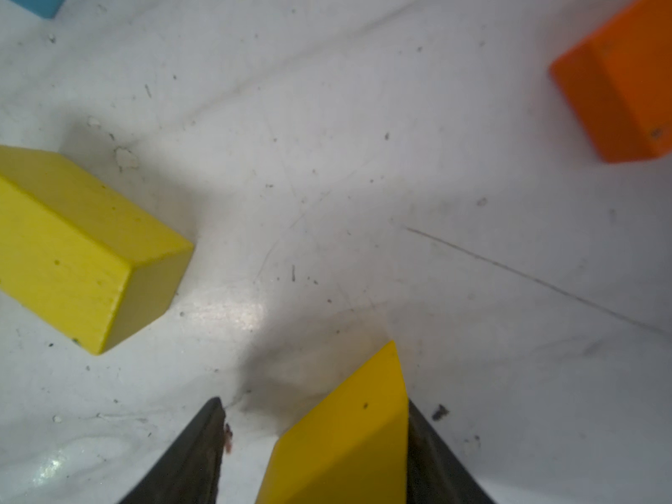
1. Were the short yellow rectangular block at <91, 263> swapped with the orange arch block at <640, 77>, would the short yellow rectangular block at <91, 263> move toward the left side of the frame?
no
2. When the orange arch block at <640, 77> is dragged toward the photo's centre, which side of it trails, right or left?
right
3. To move the short yellow rectangular block at <91, 263> to the centre of the picture, should it be slid left or right?
right
